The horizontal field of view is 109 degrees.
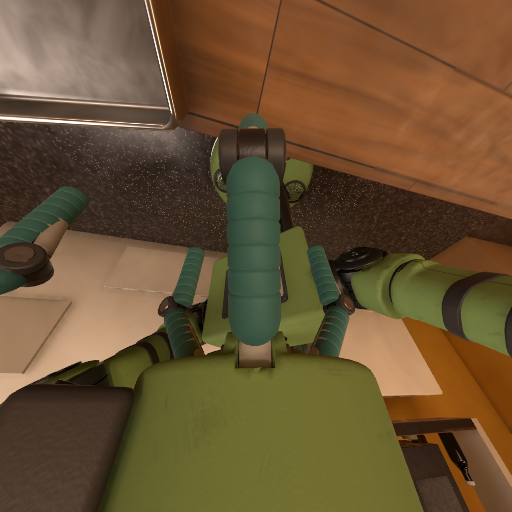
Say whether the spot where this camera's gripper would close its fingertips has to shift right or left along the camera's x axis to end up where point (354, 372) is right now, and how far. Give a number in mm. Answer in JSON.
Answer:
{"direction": "right", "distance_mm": 25}

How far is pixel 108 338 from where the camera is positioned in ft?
3.487

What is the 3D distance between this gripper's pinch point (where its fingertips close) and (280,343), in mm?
97

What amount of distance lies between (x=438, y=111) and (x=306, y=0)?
215 millimetres

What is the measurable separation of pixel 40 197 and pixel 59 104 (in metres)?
1.618

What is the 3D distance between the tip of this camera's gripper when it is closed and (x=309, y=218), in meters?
1.402

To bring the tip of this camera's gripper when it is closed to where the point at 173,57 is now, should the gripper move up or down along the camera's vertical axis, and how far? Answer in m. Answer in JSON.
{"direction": "up", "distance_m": 0.172}

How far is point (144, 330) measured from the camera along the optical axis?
3.726ft

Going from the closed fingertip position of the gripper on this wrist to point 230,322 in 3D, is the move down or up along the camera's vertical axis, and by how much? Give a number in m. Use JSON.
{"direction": "down", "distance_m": 0.040}

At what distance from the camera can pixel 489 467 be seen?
1192 millimetres

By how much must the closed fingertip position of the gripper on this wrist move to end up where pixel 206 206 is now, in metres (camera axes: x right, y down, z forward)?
(-0.364, -0.341, 1.194)

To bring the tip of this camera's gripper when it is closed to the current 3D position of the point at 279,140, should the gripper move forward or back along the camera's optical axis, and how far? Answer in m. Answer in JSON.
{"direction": "back", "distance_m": 0.089}

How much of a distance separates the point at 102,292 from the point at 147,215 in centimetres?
61.3

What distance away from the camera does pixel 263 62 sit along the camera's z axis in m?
0.203

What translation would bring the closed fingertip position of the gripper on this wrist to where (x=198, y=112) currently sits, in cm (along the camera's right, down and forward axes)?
(-7.5, -16.4, 10.5)

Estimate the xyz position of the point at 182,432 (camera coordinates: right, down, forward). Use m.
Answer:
(-0.014, 0.033, 0.034)

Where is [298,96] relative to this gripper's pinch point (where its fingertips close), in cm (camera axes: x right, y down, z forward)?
(5.4, -17.7, 9.5)

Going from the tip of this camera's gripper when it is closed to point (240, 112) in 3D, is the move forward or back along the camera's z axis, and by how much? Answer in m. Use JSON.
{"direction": "forward", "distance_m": 0.106}

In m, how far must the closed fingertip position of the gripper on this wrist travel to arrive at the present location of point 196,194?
1.259

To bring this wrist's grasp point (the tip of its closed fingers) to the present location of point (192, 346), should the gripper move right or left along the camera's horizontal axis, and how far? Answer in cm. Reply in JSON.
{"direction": "left", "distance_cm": 3.2}
